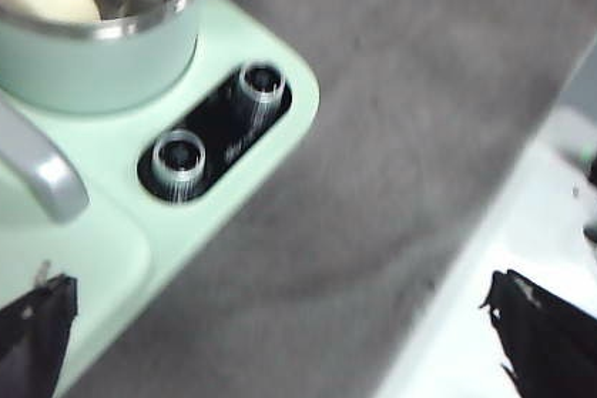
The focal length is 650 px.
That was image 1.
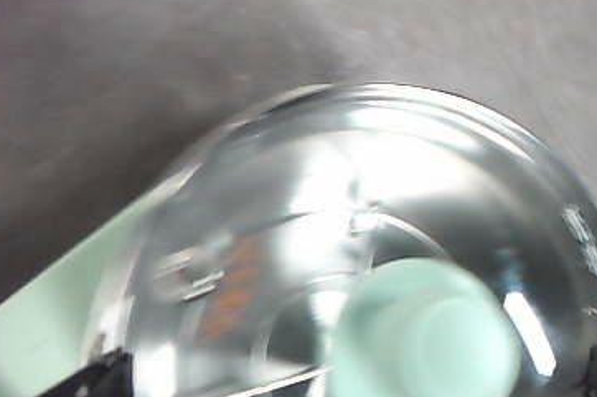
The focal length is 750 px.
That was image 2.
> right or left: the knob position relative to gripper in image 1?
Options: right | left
left
